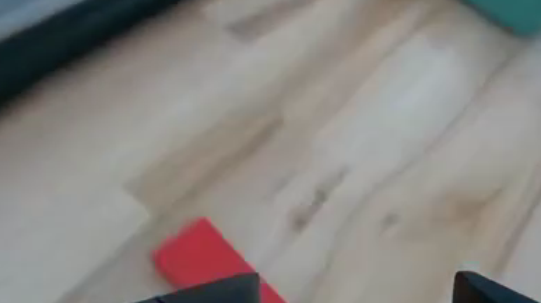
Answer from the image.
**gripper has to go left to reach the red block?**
yes

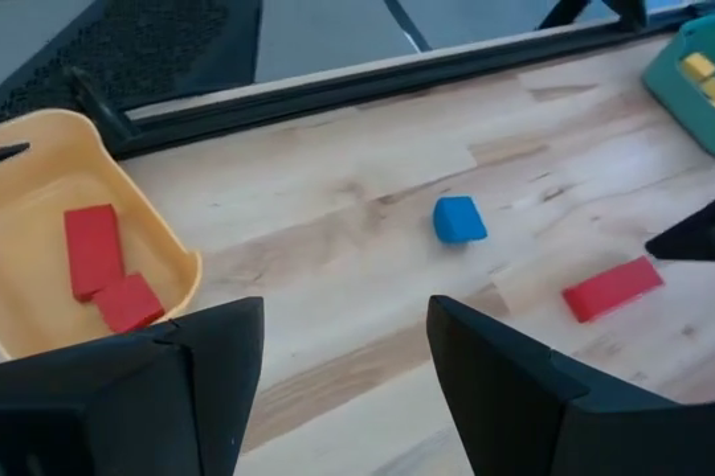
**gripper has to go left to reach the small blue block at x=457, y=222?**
no

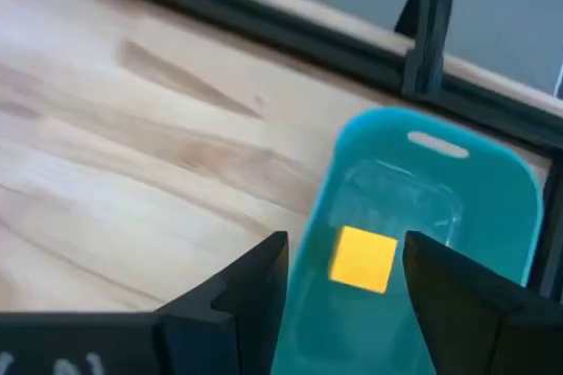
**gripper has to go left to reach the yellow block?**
no

